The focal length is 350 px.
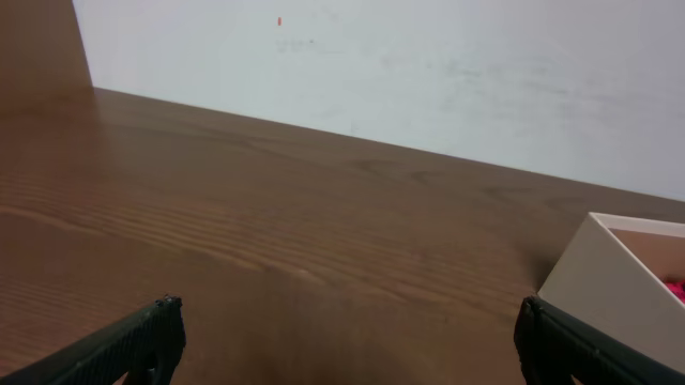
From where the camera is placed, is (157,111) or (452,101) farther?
(157,111)

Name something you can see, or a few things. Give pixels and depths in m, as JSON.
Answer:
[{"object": "white wall", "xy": [428, 75], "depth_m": 0.548}]

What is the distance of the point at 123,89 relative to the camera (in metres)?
0.65

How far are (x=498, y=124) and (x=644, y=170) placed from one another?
25.8 centimetres

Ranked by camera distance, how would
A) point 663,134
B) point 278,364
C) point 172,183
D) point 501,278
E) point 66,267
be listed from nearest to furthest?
1. point 278,364
2. point 66,267
3. point 501,278
4. point 172,183
5. point 663,134

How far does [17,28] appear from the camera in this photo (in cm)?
51.7

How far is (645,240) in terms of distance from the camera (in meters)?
0.30

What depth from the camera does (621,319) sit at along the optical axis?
0.840ft

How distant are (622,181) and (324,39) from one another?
1.820ft

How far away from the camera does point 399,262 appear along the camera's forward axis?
0.36 m

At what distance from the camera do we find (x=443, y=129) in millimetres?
588

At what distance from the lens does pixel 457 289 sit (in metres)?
0.34

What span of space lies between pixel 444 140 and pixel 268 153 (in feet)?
0.98

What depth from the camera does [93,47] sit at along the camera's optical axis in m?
0.62

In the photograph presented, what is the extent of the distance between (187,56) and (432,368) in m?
0.61

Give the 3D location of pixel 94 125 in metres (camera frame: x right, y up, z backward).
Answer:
(-0.381, 0.103, -0.524)

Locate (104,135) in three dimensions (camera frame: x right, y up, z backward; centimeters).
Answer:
(-35.1, 8.5, -50.2)

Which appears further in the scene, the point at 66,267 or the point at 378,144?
the point at 378,144
